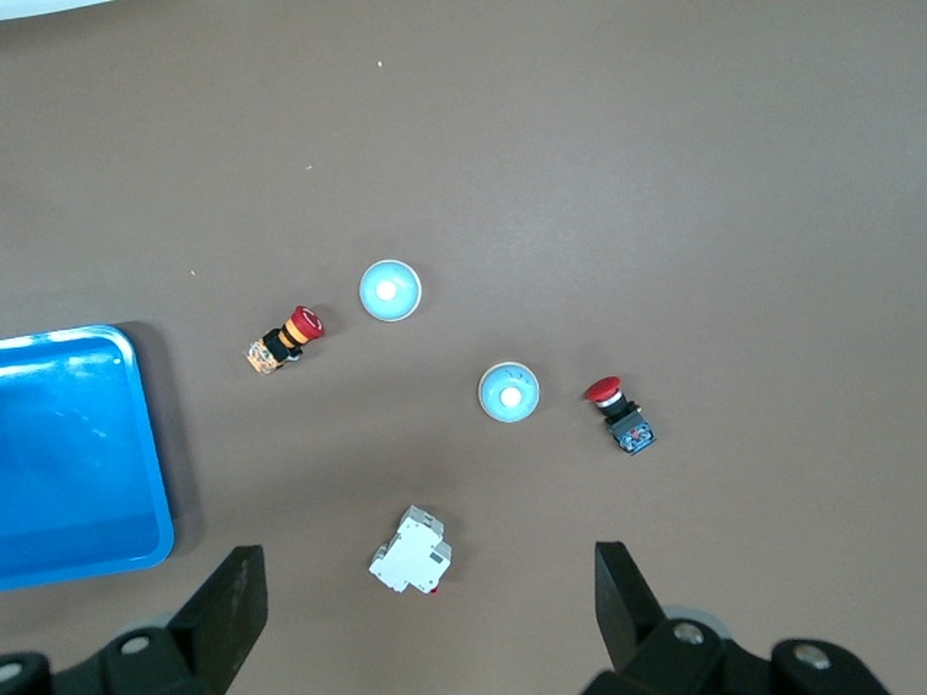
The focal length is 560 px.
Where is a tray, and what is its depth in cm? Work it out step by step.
Pixel: (84, 513)
Endpoints: (51, 331), (89, 575)
Apparent size = √((89 - 51)² + (575 - 331)²) = 247 px
Real size ≈ 26.2 cm
Distance = focal length × real size / apparent size = 560 × 26.2 / 247 = 59.4 cm
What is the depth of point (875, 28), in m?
0.558
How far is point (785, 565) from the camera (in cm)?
61.3
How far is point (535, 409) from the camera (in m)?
0.601
